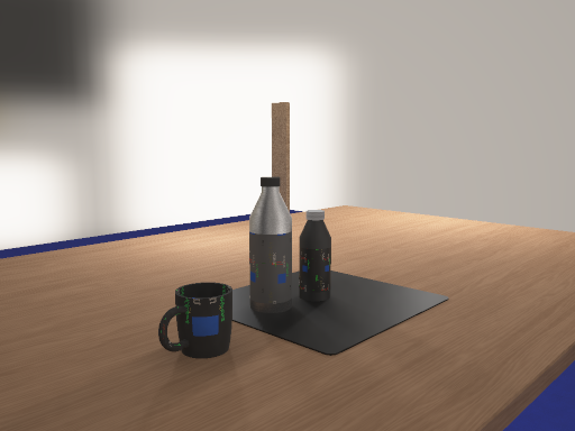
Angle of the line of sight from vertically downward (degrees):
81
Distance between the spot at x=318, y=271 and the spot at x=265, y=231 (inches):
4.9
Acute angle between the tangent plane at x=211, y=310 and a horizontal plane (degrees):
89
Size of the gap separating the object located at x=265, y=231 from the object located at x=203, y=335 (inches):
4.3
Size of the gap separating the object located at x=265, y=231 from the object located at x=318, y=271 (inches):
1.1
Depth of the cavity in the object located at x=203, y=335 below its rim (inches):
2.9
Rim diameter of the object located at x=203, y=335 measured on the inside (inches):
2.5
